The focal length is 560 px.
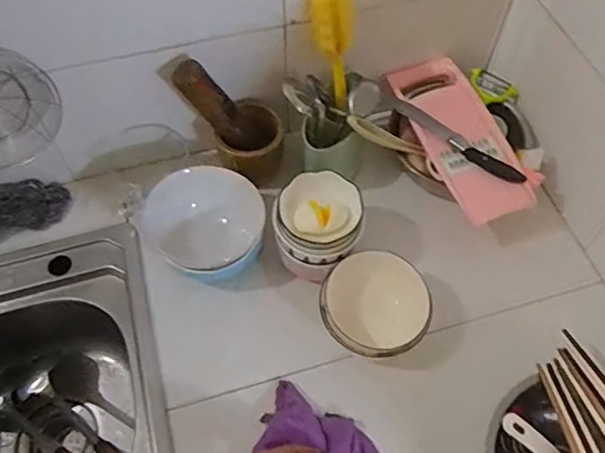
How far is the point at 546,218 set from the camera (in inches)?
30.82

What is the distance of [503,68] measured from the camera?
0.832 meters

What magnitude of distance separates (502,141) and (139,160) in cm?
52.0

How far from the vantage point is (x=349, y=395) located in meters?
0.666

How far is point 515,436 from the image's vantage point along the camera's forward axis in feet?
1.888

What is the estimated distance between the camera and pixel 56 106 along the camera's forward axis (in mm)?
704

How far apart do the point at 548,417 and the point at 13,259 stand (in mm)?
701

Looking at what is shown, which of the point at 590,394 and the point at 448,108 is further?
the point at 448,108

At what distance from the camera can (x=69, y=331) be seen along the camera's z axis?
87.0 centimetres

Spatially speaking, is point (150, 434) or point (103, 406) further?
point (103, 406)

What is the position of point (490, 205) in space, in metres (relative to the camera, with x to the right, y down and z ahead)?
(0.240, -0.027, 0.705)

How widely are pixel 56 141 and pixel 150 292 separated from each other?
250mm

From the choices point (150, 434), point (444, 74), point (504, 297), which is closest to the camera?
point (150, 434)

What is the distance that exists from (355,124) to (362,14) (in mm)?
156

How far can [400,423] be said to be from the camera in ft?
2.135

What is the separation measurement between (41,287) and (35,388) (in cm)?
13.5

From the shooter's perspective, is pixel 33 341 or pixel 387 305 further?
pixel 33 341

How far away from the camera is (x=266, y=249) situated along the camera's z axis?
74.2 cm

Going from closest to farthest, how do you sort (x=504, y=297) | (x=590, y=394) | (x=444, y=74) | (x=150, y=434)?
1. (x=590, y=394)
2. (x=150, y=434)
3. (x=504, y=297)
4. (x=444, y=74)

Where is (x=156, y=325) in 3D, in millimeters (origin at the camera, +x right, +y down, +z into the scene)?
(-187, 127, 711)

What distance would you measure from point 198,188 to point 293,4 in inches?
10.17

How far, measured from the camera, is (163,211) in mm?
703

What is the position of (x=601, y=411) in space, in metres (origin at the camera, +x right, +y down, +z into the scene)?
(0.314, 0.194, 0.578)
